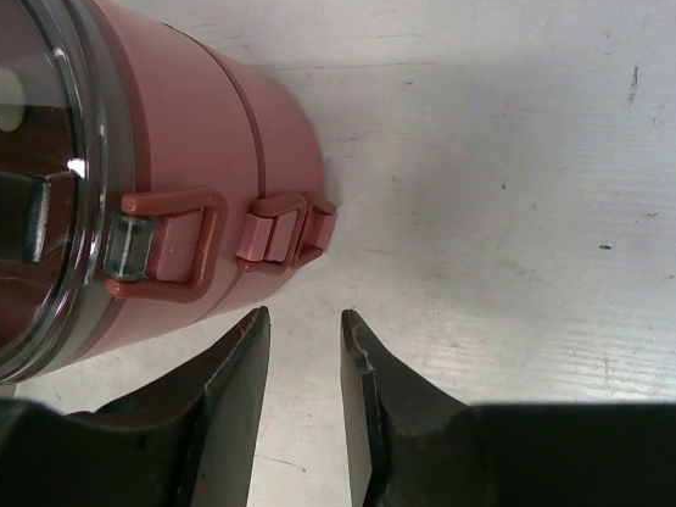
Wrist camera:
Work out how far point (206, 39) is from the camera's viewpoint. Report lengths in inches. 11.2
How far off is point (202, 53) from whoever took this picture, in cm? 19.1
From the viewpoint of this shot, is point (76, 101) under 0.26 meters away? Yes.
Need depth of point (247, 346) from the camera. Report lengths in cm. 11.0
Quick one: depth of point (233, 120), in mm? 184
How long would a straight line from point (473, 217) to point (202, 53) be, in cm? 14.2
